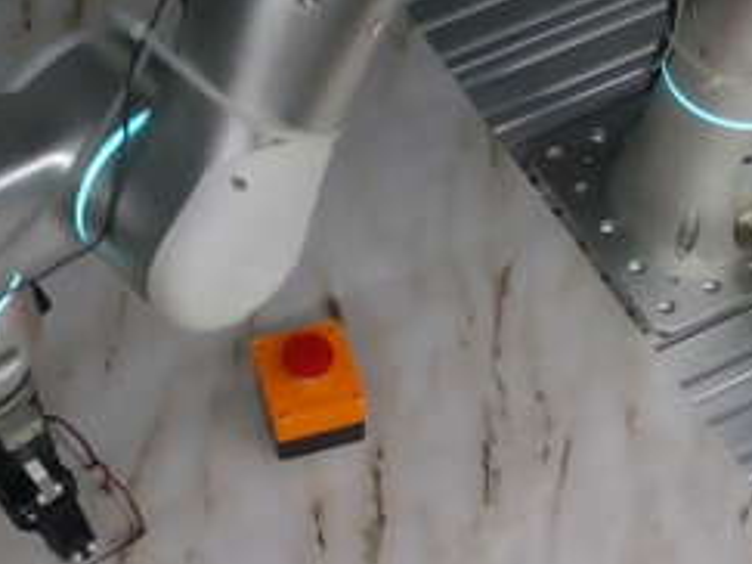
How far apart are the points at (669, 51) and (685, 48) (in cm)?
2.7
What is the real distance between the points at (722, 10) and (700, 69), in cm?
5.8
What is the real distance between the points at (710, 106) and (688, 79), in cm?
2.7
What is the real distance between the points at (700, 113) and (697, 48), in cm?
5.8
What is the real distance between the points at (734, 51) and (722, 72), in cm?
2.4
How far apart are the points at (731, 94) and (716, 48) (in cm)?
4.2
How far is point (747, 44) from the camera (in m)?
1.016
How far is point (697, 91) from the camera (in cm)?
107.5
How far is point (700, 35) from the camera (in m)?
1.036
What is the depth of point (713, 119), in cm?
108.6
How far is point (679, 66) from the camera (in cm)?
107.7
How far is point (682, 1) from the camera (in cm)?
104.7
